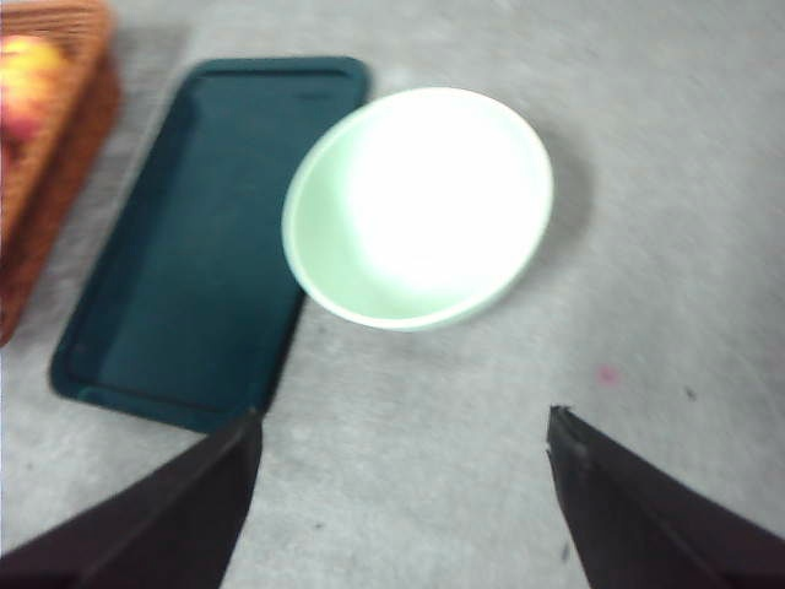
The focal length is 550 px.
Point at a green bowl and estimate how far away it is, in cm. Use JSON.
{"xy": [418, 205], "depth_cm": 34.4}
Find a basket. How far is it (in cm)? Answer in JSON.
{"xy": [42, 184], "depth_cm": 38.7}
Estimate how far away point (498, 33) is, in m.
0.374
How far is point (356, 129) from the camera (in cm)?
32.0
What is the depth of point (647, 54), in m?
0.334
